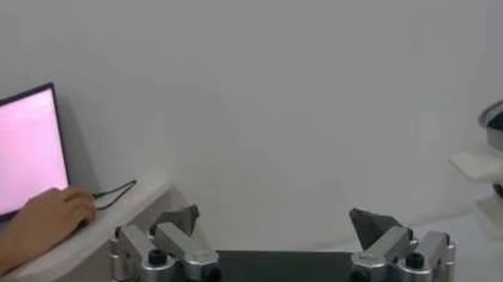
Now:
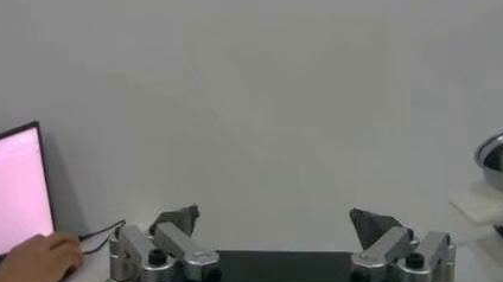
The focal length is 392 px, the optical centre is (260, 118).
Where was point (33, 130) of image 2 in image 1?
[48, 92]
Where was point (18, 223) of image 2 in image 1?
[35, 178]
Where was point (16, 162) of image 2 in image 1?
[32, 122]
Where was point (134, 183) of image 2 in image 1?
[146, 144]
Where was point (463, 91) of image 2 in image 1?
[475, 58]
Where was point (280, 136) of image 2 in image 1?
[289, 101]
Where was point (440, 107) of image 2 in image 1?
[451, 73]
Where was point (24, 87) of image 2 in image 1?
[39, 48]
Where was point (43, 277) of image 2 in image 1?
[58, 227]
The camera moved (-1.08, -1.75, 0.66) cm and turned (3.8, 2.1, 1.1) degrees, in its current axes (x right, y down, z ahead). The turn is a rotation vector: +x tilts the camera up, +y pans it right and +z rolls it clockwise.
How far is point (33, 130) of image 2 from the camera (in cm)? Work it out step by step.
In image 1: (48, 92)
Lens distortion: small
Without the rotation = (48, 92) rotated by (-3.8, -2.1, -1.1) degrees = (29, 122)
Disparity in y = 122 − 130 = -8 px, too small to triangulate
Estimated depth ≈ 74.3 cm
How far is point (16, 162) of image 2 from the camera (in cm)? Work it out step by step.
In image 1: (32, 122)
Lens distortion: small
Without the rotation = (32, 122) rotated by (-3.8, -2.1, -1.1) degrees = (12, 153)
Disparity in y = 153 − 162 = -9 px, too small to triangulate
Estimated depth ≈ 74.4 cm
